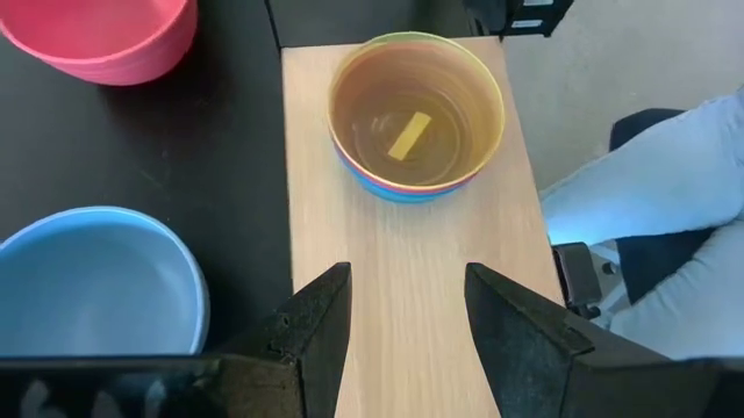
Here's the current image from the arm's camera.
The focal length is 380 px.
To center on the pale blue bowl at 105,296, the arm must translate left.
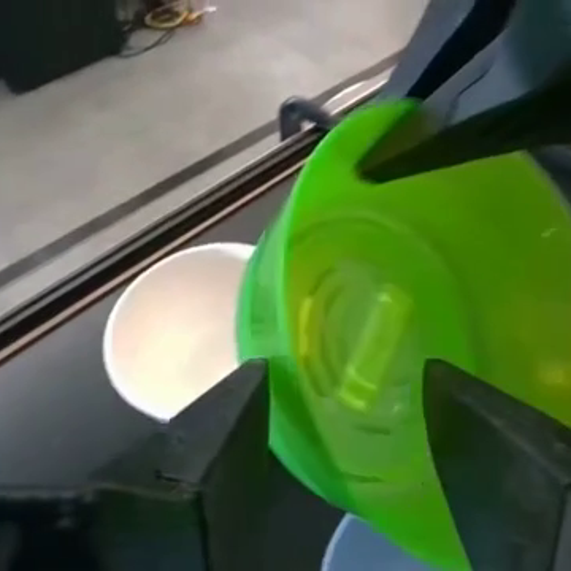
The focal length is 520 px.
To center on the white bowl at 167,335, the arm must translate left.
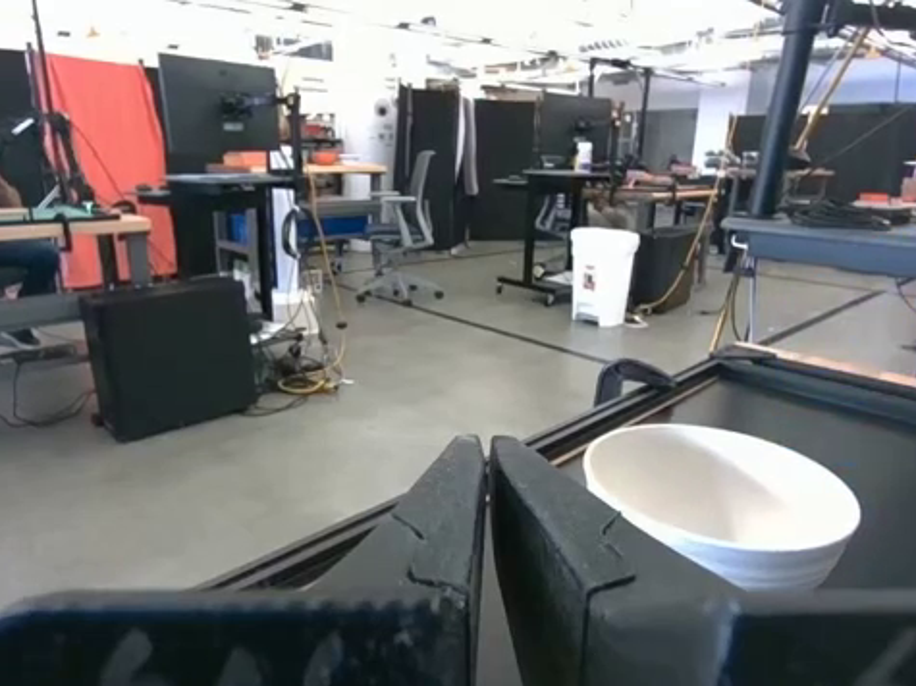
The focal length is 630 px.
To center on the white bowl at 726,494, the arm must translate right.
